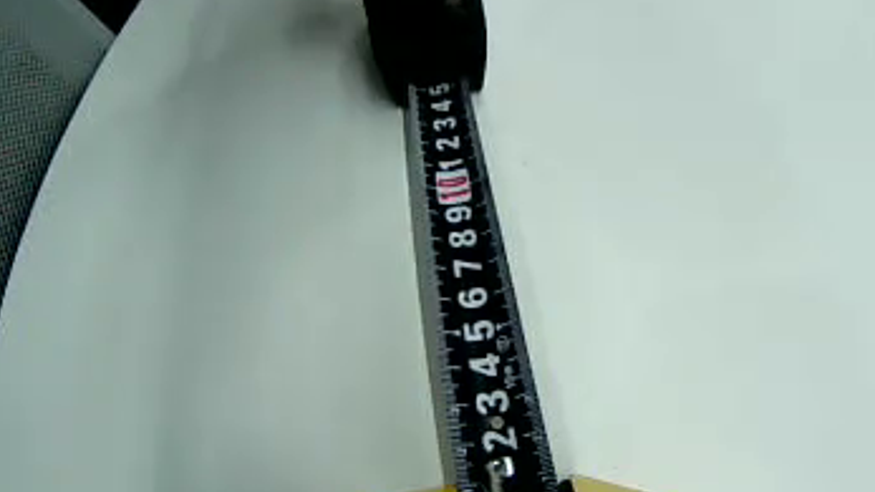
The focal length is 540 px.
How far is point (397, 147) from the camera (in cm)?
19.5
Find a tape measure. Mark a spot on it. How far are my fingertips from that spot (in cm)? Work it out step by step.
Where the fingertips would meet: at (510, 480), depth ≈ 12.5 cm
Tape measure: at (495, 437), depth ≈ 11.9 cm
Forward = object depth − fingertip depth = 11.9 − 12.5 = -0.6 cm
Right of the fingertips ≈ -0.4 cm
Down from the fingertips ≈ -1.5 cm
Straight-line distance = √(forward² + right² + down²) = √((-0.6)² + (-0.4)² + (-1.5)²) = 1.7 cm
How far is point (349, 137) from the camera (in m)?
0.199
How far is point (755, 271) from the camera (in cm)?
15.7
